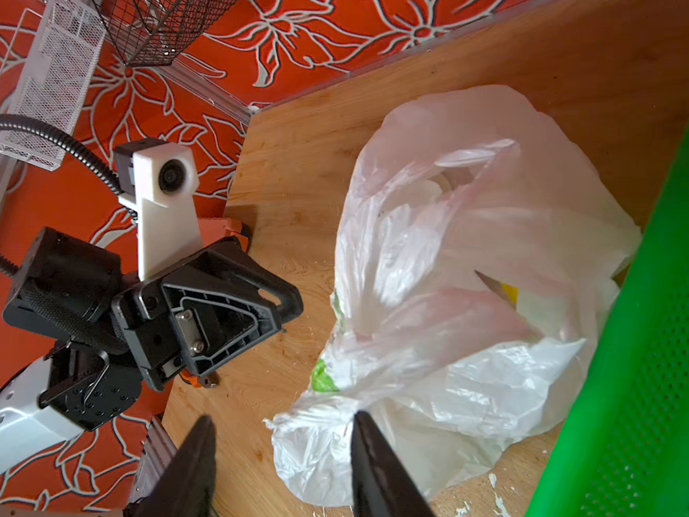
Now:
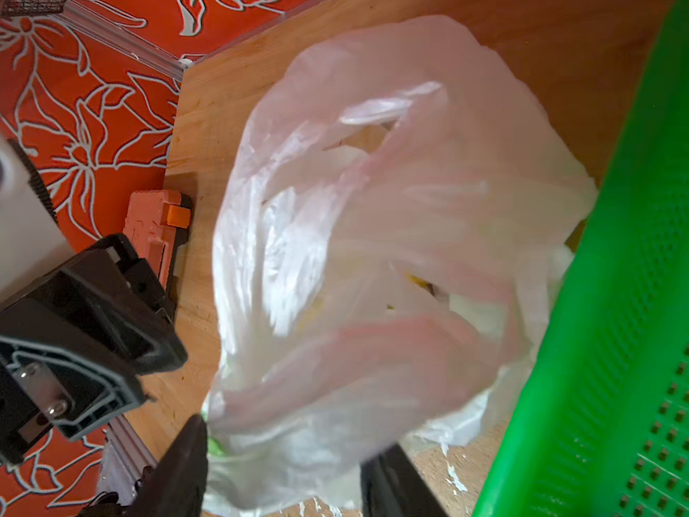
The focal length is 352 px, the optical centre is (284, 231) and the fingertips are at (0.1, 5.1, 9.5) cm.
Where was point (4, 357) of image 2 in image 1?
[172, 302]
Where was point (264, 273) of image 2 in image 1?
[380, 262]
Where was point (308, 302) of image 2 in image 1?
[420, 280]
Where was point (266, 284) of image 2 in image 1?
[382, 270]
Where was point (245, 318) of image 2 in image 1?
[359, 294]
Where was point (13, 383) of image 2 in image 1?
[170, 326]
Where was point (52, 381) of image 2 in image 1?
[194, 329]
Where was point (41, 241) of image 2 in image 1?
[188, 231]
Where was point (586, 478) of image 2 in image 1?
[637, 512]
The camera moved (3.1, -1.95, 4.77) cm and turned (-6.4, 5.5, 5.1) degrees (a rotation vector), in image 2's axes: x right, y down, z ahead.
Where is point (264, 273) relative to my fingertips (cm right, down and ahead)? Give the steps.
In image 1: (380, 262)
Lens distortion: small
Without the rotation = (380, 262) rotated by (6.4, -5.5, -5.1) degrees = (345, 215)
Parallax in x = 345 - 264 = 81 px
Pixels from centre = 345 - 284 = 61 px
Depth = (focal length * move right - pixels from centre * move ahead) / parallax = (352 * 3.1 - 61 * 4.77) / 81 = (1091.2 - 290.97) / 81 = 800.23 / 81 = 9.9 cm
Right of the camera = (x - centre x) * depth / focal length = (264 - 284) * 9.9 / 352 = -0.6 cm
Down from the camera = (y - centre y) * depth / focal length = (273 - 231) * 9.9 / 352 = 1.2 cm
Offset = (right, down, depth) - fingertips = (-0.6, 1.2, 9.9) - (0.1, 5.1, 9.5) = (-0.7, -3.9, 0.4) cm
Is that point where the fingertips would close? no
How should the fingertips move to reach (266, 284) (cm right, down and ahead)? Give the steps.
In image 1: (382, 270)
Lens distortion: small
Without the rotation = (382, 270) rotated by (6.4, -5.5, -5.1) degrees = (347, 223)
Parallax in x = 347 - 266 = 81 px
Pixels from centre = 347 - 284 = 63 px
Depth = (focal length * move right - pixels from centre * move ahead) / parallax = (352 * 3.1 - 63 * 4.77) / 81 = (1091.2 - 300.51) / 81 = 790.69 / 81 = 9.8 cm
Right of the camera = (x - centre x) * depth / focal length = (266 - 284) * 9.8 / 352 = -0.5 cm
Down from the camera = (y - centre y) * depth / focal length = (284 - 231) * 9.8 / 352 = 1.5 cm
Offset = (right, down, depth) - fingertips = (-0.5, 1.5, 9.8) - (0.1, 5.1, 9.5) = (-0.6, -3.6, 0.3) cm
Is that point where the fingertips would close? no
